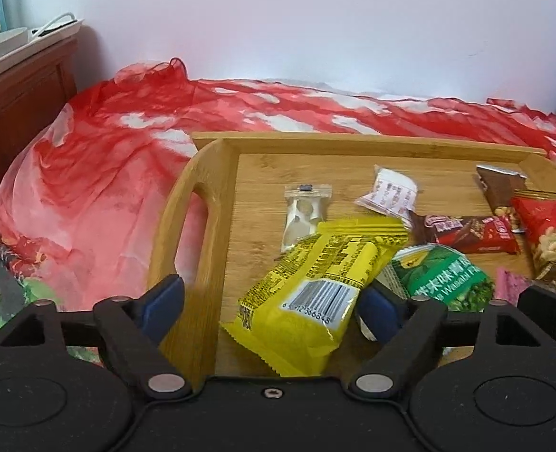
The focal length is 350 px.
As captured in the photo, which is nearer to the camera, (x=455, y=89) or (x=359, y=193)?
(x=359, y=193)

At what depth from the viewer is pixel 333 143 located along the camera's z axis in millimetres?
301

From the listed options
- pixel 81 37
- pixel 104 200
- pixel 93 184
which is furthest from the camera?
pixel 81 37

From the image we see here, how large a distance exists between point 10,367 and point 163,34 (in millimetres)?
587

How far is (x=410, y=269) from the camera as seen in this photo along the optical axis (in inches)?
7.80

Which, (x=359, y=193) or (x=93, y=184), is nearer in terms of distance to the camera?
(x=359, y=193)

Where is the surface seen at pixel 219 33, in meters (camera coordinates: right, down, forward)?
(-0.095, -0.311, 0.510)

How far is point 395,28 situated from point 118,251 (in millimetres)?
523

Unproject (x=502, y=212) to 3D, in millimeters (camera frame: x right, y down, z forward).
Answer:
(178, -7, 240)

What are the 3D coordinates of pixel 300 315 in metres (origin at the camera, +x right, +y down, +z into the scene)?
(0.009, 0.035, 0.135)

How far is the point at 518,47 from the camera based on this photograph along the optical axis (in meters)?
0.477

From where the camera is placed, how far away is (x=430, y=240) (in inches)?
8.35

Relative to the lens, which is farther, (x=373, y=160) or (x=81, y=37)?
(x=81, y=37)

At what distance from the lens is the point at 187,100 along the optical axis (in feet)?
1.437

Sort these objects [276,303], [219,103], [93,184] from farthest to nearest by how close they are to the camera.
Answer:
1. [219,103]
2. [93,184]
3. [276,303]

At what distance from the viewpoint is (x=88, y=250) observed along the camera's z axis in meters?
0.224

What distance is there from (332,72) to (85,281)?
1.641ft

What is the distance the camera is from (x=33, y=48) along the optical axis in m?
0.353

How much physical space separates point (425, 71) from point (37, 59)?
61.1 cm

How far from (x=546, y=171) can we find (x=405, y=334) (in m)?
0.322

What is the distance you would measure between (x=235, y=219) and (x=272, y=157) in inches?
3.21

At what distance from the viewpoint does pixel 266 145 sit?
302mm

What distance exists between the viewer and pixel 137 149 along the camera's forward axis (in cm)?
32.3
